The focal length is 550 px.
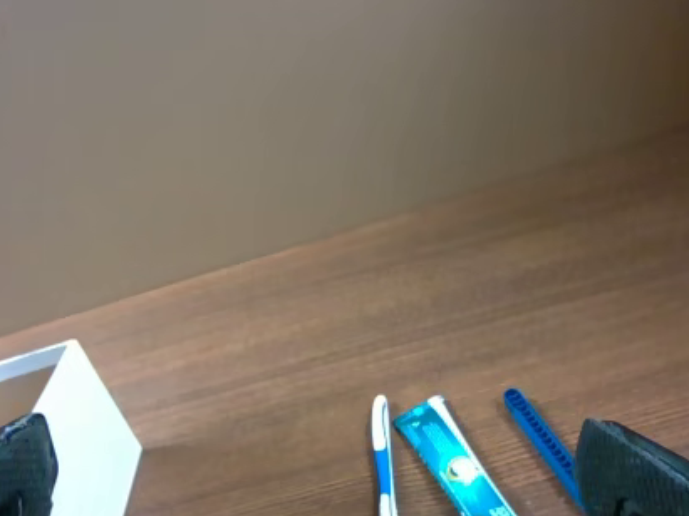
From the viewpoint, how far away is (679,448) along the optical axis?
0.28 meters

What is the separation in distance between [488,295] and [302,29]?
0.31m

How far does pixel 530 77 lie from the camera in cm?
58.0

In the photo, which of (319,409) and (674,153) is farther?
(674,153)

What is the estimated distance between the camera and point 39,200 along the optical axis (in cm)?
57.1

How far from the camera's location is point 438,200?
0.63 meters

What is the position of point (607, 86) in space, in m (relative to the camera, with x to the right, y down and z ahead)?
(0.287, -0.188, 0.595)

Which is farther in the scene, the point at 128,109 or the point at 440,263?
the point at 128,109

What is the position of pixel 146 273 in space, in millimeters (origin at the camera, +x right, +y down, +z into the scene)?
(-230, 18, 626)

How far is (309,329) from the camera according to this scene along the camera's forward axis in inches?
18.44

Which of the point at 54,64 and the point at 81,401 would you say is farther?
the point at 54,64

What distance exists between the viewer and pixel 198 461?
365mm

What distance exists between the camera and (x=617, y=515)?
8.7cm

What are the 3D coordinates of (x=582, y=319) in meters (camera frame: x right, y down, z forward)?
(0.166, 0.043, 0.385)

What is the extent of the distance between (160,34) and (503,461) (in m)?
0.47

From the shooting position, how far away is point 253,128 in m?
0.57

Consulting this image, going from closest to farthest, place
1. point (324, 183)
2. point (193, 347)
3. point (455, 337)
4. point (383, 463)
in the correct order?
point (383, 463) → point (455, 337) → point (193, 347) → point (324, 183)

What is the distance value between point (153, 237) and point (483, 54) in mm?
409

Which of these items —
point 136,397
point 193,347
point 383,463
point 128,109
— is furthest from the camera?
point 128,109

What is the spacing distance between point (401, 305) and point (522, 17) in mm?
328

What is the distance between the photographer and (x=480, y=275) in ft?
1.54

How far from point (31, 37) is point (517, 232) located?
0.50 metres

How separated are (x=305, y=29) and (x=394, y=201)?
21.0 cm
